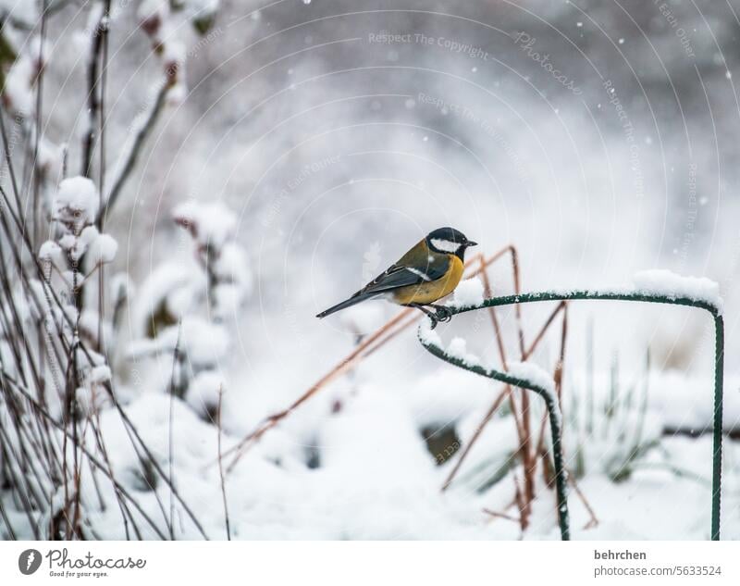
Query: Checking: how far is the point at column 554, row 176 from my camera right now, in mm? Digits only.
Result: 842
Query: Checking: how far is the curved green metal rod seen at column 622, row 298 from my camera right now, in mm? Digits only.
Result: 616
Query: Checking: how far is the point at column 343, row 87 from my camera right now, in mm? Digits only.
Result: 822
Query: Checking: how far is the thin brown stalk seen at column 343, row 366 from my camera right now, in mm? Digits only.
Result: 802
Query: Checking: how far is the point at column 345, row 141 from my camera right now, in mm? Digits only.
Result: 817
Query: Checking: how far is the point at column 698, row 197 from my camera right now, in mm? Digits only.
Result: 823
